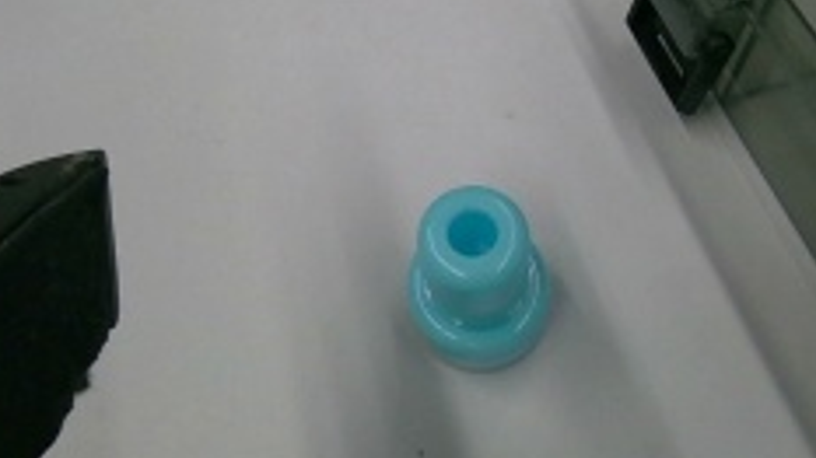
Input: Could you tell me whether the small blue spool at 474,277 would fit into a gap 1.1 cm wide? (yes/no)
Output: no
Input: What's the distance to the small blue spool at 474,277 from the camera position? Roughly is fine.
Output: 5 in
